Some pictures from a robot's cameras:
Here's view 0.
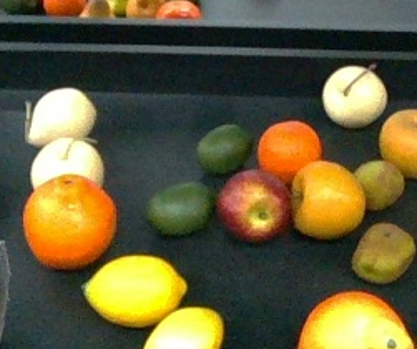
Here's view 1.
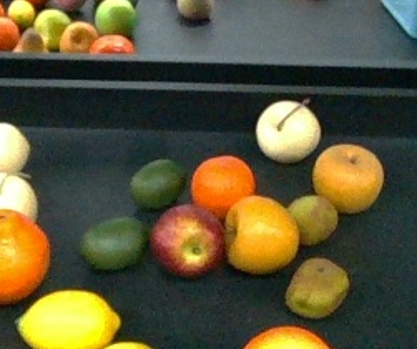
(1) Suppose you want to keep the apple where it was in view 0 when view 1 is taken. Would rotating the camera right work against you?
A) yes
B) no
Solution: A) yes
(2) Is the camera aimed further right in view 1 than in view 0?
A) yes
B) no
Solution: A) yes
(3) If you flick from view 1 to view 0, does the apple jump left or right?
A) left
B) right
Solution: B) right
